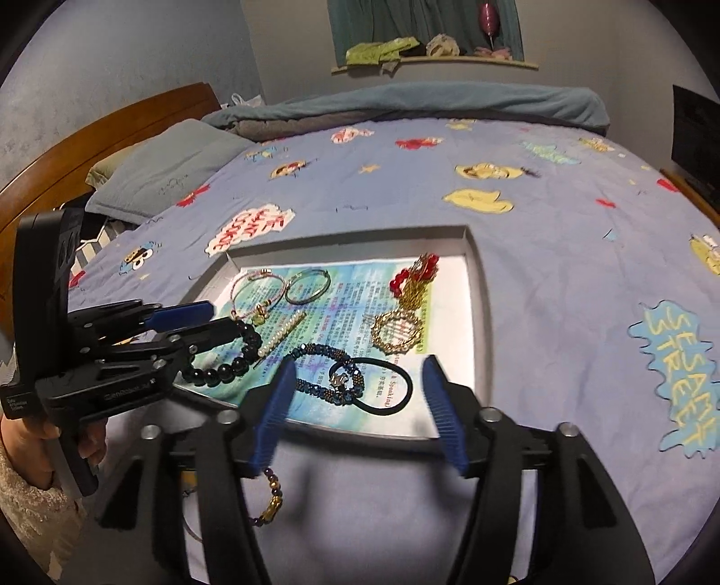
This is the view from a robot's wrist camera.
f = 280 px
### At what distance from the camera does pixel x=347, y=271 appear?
282 mm

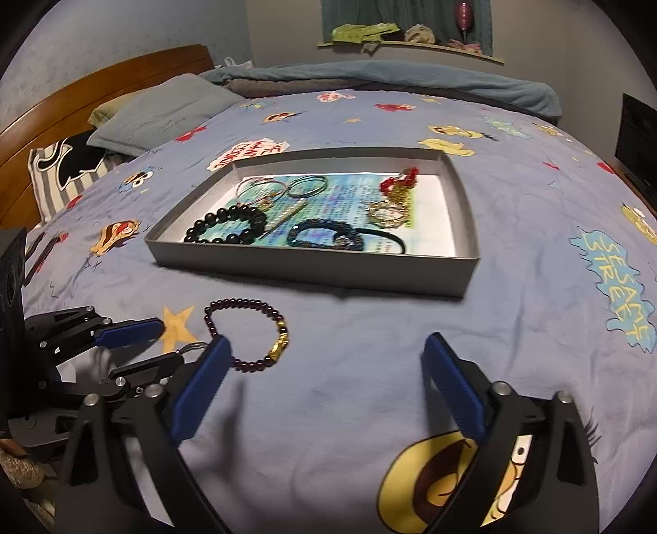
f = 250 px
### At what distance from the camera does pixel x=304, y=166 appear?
312 mm

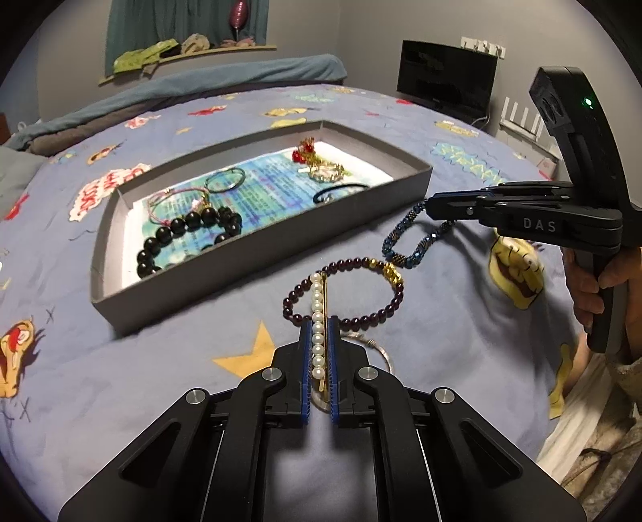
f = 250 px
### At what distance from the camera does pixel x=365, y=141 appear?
270 mm

